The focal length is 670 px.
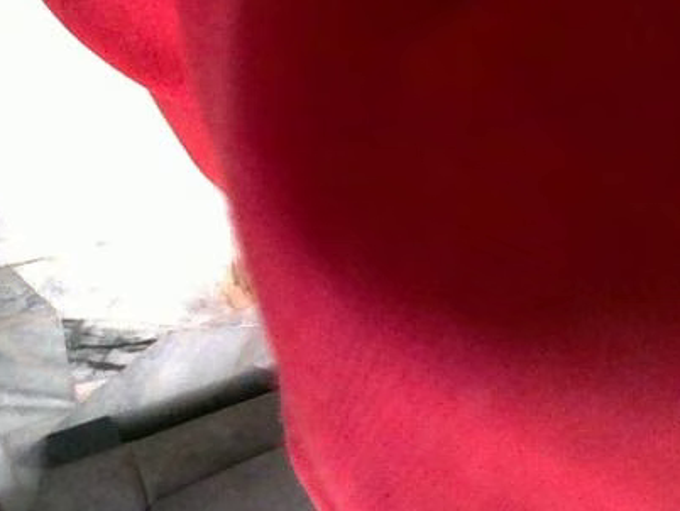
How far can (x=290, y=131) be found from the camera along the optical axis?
67mm

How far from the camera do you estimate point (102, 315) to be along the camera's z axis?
3.889 feet

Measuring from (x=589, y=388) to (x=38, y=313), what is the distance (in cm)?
117.0

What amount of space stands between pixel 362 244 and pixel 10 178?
0.94 metres

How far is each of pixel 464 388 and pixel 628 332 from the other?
0.01 m

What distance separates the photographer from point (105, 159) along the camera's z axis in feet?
3.10

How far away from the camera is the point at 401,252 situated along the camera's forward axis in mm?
66

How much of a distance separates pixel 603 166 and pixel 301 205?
0.097ft

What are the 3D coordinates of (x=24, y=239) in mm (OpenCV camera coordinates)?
(-459, -24, 979)

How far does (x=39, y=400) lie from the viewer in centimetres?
127.7

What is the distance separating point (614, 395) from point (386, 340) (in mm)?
21

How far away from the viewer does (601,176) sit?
2.49 inches

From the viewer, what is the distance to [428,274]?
2.54 inches

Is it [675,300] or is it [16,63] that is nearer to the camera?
[675,300]

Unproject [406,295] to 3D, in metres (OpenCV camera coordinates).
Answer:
(0.006, 0.004, 0.064)

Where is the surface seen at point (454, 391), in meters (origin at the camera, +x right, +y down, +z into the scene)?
(0.011, 0.013, 0.064)

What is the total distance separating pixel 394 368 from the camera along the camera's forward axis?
0.07m

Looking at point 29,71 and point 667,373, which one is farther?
point 29,71

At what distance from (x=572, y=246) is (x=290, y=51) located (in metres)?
0.03

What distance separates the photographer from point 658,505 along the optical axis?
0.186 ft
